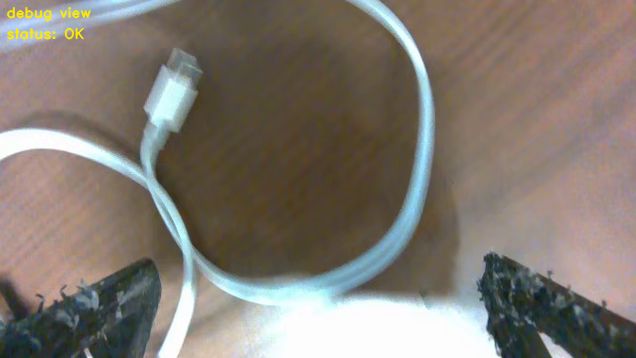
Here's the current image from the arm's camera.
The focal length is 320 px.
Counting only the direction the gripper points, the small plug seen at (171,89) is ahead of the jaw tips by 0.042 metres.
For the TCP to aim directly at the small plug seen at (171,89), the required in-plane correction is 0.050 metres to the left and 0.053 metres up.
